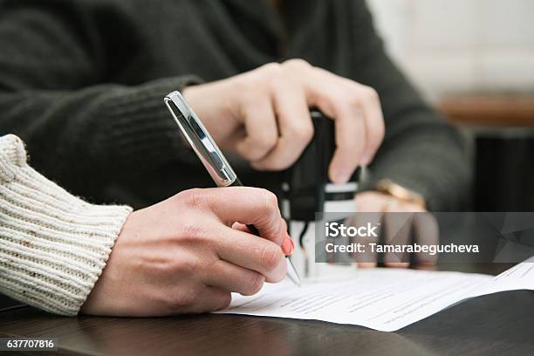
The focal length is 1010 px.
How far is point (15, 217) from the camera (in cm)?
57.8
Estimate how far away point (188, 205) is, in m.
0.591
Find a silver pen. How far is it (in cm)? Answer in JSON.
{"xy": [209, 154], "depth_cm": 58.4}
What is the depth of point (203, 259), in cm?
57.6
